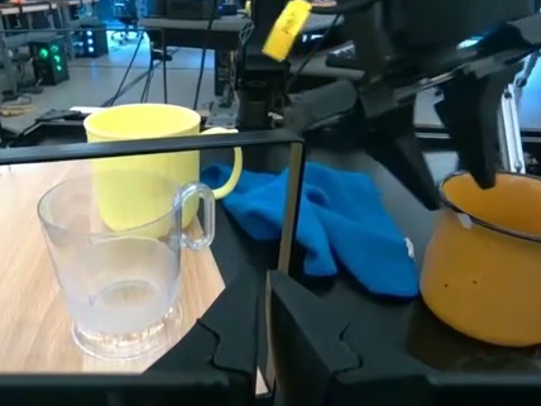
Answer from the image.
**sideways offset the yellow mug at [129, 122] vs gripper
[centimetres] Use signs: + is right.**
-8.6

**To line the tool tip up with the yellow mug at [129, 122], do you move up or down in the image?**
up

